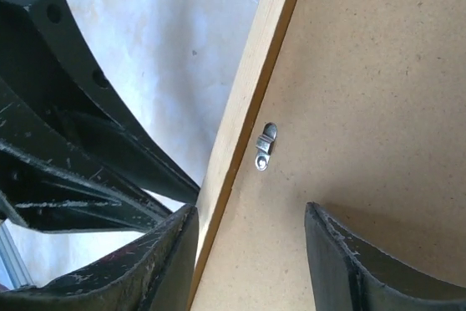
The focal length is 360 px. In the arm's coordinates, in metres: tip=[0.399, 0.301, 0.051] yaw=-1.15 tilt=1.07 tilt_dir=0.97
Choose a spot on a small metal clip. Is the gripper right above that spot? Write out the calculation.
Small metal clip: at (265, 141)
Going straight down, the gripper lands at: (285, 205)
Gap right in the image: about -0.010 m
Gap up in the image: about 0.029 m
Image right, in the arm's axes = (cos(yaw), sin(yaw)) = (cos(-1.15), sin(-1.15)) = (0.408, -0.913)
Image up, in the arm's axes = (-sin(yaw), cos(yaw)) = (0.913, 0.408)
Move = gap right * image right + gap up * image up = -0.010 * (0.408, -0.913) + 0.029 * (0.913, 0.408) = (0.022, 0.021) m
Target = tip + move = (0.399, 0.301) + (0.022, 0.021) = (0.421, 0.322) m
Distance to move = sqrt(0.022^2 + 0.021^2) = 0.030 m
Lined up (within 0.02 m)? 0.030 >= 0.02, so no
